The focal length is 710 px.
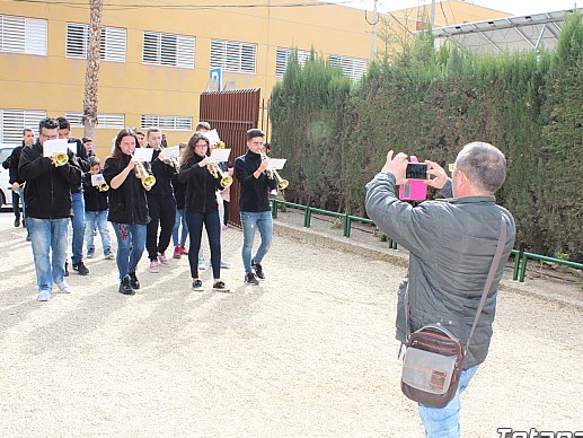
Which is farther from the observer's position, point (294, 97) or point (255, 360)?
point (294, 97)

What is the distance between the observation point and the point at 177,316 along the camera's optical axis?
7105 millimetres

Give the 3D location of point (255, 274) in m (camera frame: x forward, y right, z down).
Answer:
(9.03, -0.46, 0.71)

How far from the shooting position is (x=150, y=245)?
9.26m

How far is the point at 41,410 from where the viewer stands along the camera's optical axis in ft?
15.2

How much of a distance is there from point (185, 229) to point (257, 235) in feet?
9.12

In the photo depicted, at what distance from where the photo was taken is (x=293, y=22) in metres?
31.2

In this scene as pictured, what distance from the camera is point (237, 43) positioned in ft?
98.1

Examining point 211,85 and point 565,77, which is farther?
point 211,85

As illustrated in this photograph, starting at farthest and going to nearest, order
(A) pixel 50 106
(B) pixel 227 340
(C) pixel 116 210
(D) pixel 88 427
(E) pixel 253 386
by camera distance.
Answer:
(A) pixel 50 106, (C) pixel 116 210, (B) pixel 227 340, (E) pixel 253 386, (D) pixel 88 427

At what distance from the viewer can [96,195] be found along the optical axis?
31.9ft

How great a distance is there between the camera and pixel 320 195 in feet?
47.2

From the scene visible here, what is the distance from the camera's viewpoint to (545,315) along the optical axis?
768cm

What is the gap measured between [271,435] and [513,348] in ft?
9.78

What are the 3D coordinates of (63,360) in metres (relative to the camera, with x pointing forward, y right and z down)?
(5.63, -1.81, 1.12)

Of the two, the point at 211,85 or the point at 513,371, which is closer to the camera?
the point at 513,371

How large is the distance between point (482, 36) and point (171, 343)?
17.1 meters

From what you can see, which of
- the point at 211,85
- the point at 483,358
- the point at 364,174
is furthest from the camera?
the point at 211,85

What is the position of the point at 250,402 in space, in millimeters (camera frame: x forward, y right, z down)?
(4898, -281, 1272)

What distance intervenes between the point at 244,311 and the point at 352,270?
2895mm

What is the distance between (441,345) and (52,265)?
20.0ft

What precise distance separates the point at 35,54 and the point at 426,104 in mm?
18746

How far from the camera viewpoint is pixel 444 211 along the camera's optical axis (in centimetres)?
317
